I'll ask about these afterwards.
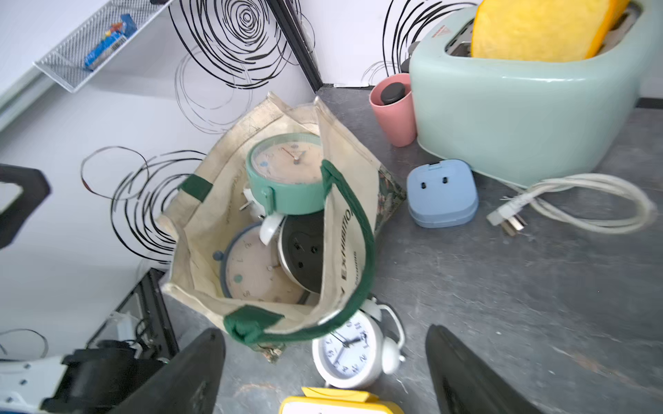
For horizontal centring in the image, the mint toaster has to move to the left.
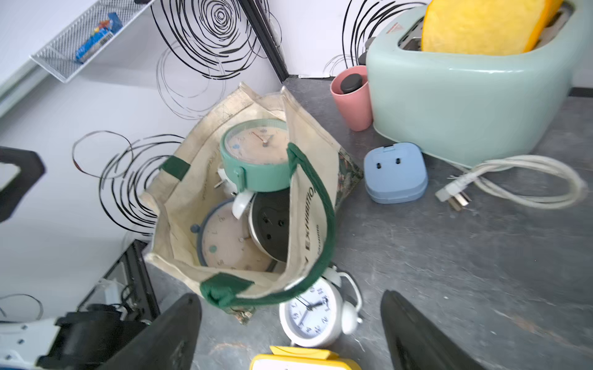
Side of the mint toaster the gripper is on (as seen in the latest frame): left
